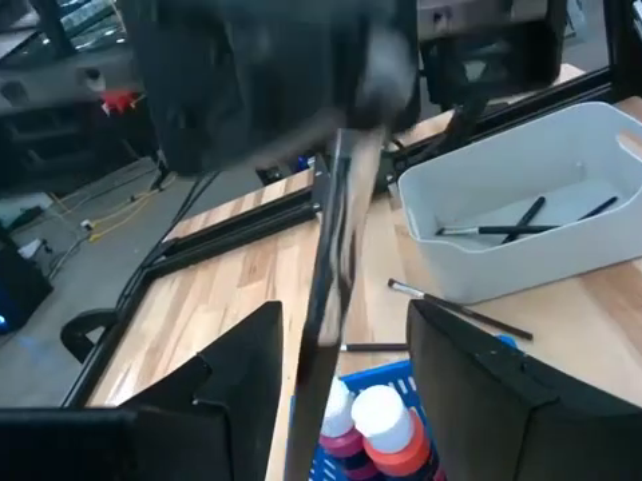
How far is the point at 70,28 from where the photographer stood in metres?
0.12

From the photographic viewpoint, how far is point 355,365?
0.38 metres

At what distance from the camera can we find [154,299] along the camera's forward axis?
0.65 m

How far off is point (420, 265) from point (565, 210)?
5.77 inches

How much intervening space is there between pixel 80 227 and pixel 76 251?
1.225ft

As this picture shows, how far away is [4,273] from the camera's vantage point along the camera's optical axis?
3.14 m

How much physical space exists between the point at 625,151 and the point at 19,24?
0.43 m

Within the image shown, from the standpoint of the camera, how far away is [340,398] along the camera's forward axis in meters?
0.23

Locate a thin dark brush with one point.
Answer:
(333,254)

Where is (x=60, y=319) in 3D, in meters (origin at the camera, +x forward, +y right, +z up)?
(2.909, -1.787, -0.547)

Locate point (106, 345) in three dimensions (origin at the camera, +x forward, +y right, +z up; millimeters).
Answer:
(575, -290, -142)

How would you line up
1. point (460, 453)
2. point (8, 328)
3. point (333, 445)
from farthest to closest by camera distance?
1. point (8, 328)
2. point (333, 445)
3. point (460, 453)

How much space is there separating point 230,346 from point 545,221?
0.42m

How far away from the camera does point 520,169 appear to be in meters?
0.44

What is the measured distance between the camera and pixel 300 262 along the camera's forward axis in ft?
1.82

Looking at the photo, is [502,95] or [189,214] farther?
[189,214]

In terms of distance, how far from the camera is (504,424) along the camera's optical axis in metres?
0.06

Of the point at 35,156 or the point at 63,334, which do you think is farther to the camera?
the point at 63,334
